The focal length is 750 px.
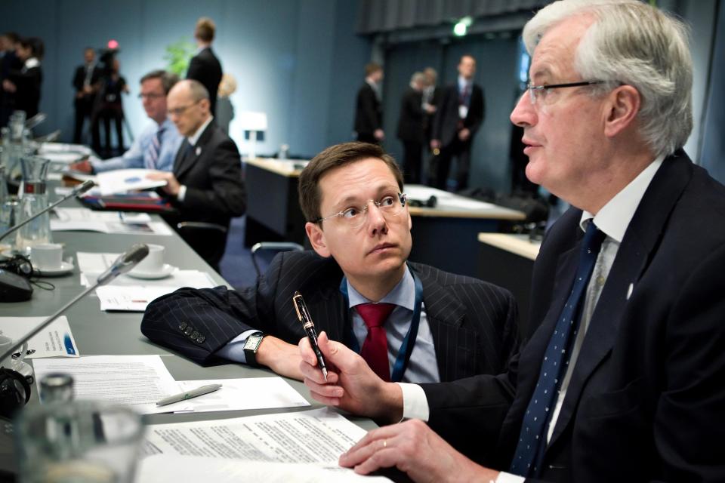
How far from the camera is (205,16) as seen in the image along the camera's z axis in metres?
14.1

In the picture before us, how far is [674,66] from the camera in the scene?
1.28m

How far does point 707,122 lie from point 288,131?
971 cm

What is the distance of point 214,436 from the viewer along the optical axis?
4.08 feet

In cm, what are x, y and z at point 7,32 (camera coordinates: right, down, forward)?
(-618, -365, 1316)

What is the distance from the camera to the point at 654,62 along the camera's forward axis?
127 centimetres

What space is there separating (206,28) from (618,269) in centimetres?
629

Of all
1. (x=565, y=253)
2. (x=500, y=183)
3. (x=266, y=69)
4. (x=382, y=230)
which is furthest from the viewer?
(x=266, y=69)

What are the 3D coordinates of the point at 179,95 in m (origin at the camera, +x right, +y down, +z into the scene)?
(-1.10, -0.88, 4.53)

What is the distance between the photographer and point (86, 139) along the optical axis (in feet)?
46.0

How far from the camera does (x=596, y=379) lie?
1.23m

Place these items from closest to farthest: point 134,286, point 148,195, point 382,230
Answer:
1. point 382,230
2. point 134,286
3. point 148,195

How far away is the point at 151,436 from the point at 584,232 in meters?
0.88

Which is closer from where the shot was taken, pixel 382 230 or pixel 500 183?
pixel 382 230

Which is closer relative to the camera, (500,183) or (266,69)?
(500,183)

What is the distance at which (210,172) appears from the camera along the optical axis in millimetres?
4391

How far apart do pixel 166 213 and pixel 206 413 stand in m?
2.79

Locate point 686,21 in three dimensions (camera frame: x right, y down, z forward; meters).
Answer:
(0.59, -0.40, 1.38)

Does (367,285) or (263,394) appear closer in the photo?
(263,394)

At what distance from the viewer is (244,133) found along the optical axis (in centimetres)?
1449

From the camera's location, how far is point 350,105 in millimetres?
15281

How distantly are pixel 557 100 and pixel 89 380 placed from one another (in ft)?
3.43

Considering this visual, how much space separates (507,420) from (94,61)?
13.2 meters
